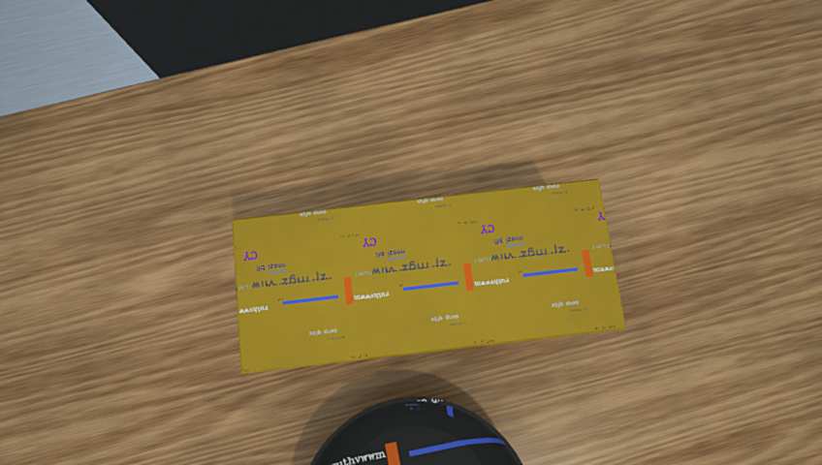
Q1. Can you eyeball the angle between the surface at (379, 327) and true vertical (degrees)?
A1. 90°

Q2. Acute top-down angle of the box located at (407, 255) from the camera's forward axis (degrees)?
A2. 83°

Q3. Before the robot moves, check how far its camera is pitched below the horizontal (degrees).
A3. 79°

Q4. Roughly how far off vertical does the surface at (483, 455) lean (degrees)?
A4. 55°

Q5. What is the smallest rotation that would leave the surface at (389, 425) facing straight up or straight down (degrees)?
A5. 35°

